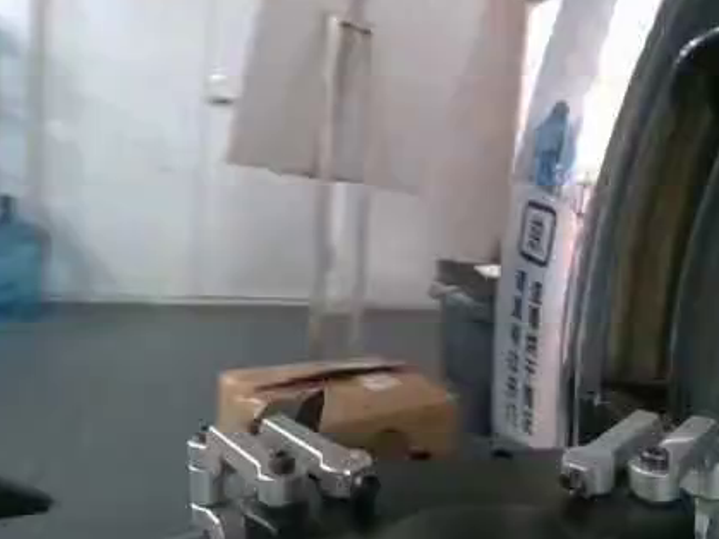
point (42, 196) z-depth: 298.9 cm
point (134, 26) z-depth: 303.5 cm
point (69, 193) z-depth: 301.8 cm
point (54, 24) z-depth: 294.0 cm
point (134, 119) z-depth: 307.0 cm
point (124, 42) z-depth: 303.1 cm
